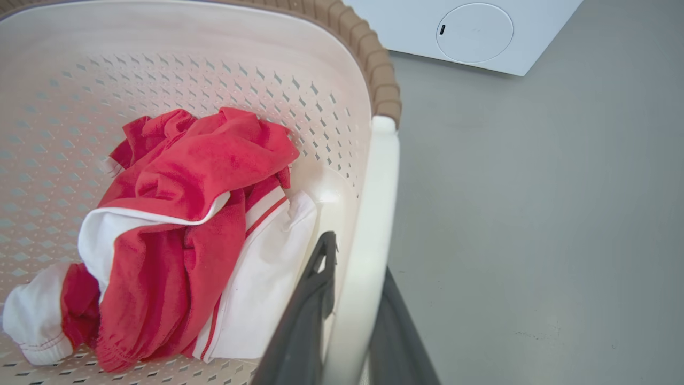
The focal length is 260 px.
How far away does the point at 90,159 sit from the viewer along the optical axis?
21.3 centimetres

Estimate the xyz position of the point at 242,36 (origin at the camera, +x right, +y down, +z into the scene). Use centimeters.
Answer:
(-6.1, -10.8, 15.6)

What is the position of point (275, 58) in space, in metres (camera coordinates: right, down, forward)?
(-0.042, -0.098, 0.164)

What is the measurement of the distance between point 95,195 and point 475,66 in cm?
37.9

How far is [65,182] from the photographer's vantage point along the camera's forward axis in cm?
20.5

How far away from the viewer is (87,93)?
0.193 m

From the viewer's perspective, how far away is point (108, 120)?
8.31 inches

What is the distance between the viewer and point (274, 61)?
0.166 m

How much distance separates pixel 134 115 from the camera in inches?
8.57

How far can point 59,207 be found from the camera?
0.204 m

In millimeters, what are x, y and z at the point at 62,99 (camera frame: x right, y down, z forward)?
(-212, -86, 186)

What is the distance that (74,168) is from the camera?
20.7 cm

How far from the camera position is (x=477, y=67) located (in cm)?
27.5

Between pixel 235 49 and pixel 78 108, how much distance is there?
0.469ft
